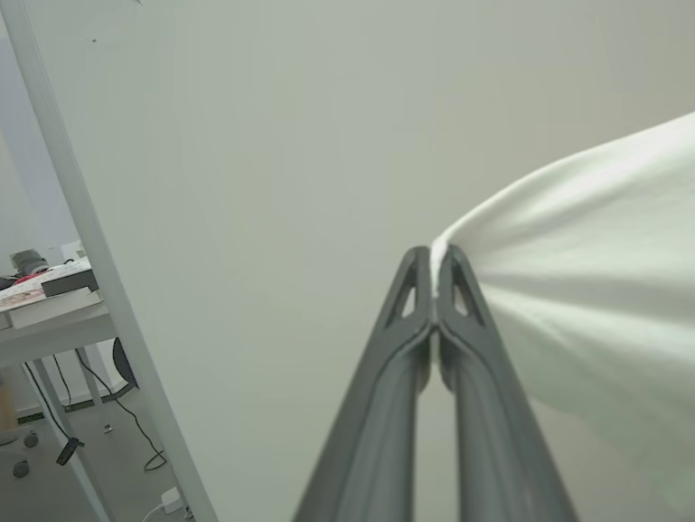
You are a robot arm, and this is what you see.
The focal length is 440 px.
(1) Pick the nearer of the spot at pixel [526, 14] and the spot at pixel [45, 514].
Solution: the spot at pixel [526, 14]
(2) Pick the nearer of the spot at pixel [47, 469] and the spot at pixel [4, 433].
Solution: the spot at pixel [47, 469]
(3) How far into the scene is the spot at pixel [543, 28], counting from the camera? Give it in inches.
Solution: approximately 13.1 inches
(4) The spot at pixel [294, 31] is how far from the camera? Give it in inches.
Solution: approximately 14.2 inches
(5) distance from camera to the spot at pixel [542, 29]? Give it in inches.
Solution: approximately 13.1 inches
(6) Quick check: how far is the spot at pixel [47, 469] from the spot at pixel [45, 514]? Give it in inches.
Solution: approximately 15.1 inches
(7) Say how far the spot at pixel [542, 29] is from the spot at pixel [294, 31]. Give it in inches.
Solution: approximately 8.1 inches
